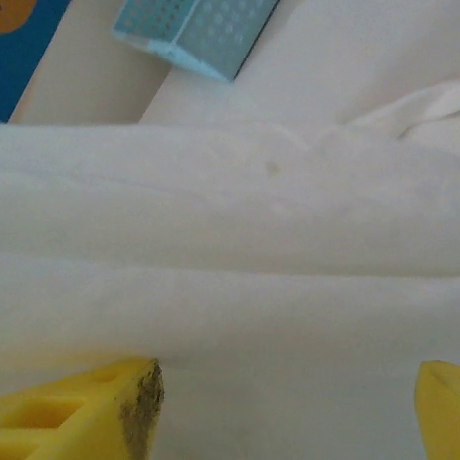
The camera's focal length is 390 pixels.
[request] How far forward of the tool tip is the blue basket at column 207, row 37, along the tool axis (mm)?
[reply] About 381 mm.
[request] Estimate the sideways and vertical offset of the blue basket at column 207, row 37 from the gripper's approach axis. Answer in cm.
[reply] 8.4 cm left, 7.8 cm up.
